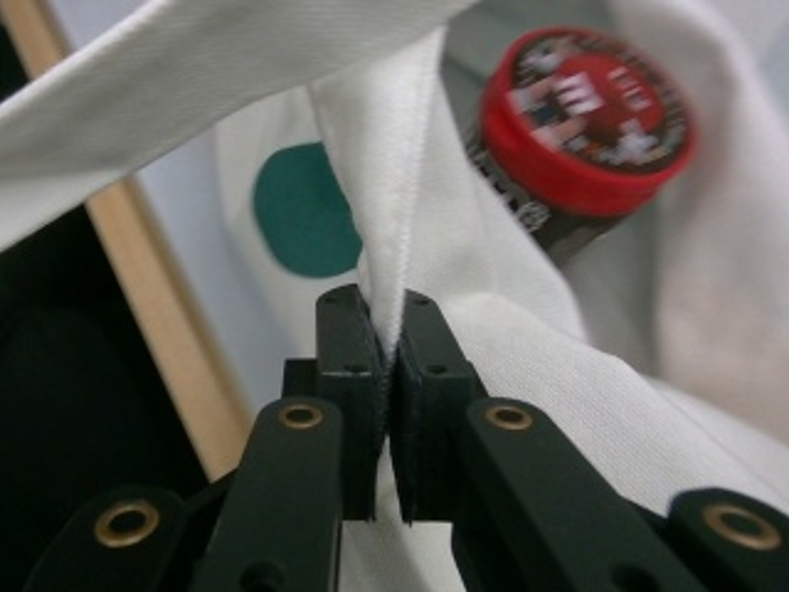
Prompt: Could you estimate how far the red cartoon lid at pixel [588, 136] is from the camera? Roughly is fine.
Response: 0.15 m

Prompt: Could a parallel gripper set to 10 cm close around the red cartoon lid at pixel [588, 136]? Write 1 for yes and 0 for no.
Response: 1

